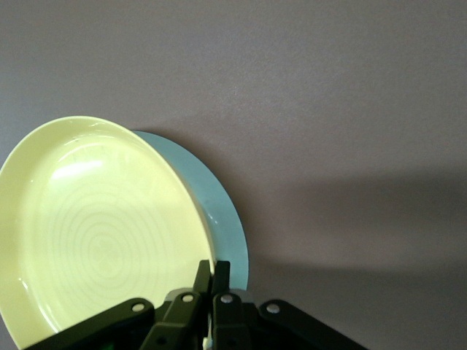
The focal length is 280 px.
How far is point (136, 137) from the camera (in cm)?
15.9
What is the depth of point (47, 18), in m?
0.23
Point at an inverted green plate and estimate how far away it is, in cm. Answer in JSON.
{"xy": [219, 211], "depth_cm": 18.2}
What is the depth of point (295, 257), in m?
0.18
